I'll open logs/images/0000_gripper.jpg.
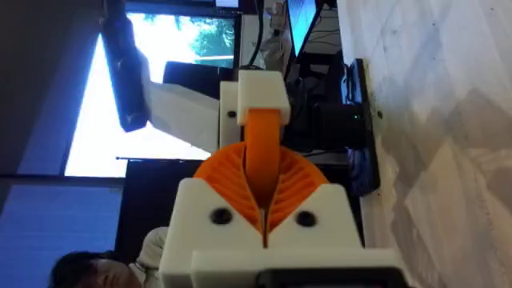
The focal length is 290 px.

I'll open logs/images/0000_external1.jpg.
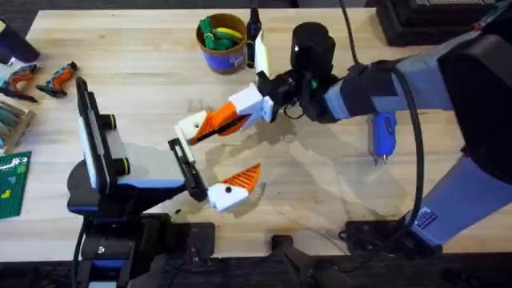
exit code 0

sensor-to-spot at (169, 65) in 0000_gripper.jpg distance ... 12.8 inches
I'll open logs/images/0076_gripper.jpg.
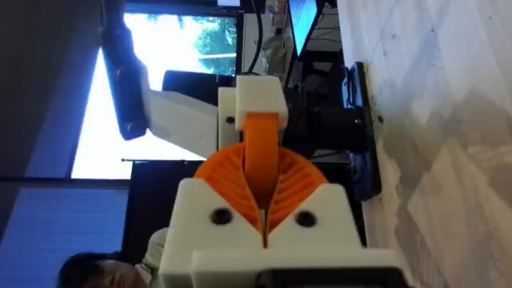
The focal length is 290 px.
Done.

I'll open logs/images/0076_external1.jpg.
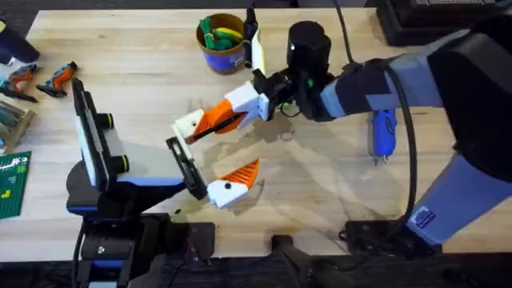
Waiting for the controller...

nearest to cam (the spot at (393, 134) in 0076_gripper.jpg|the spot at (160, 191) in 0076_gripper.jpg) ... the spot at (393, 134) in 0076_gripper.jpg
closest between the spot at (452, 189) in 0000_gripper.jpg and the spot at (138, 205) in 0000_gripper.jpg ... the spot at (452, 189) in 0000_gripper.jpg
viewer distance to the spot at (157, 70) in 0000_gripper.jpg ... 104.5 inches
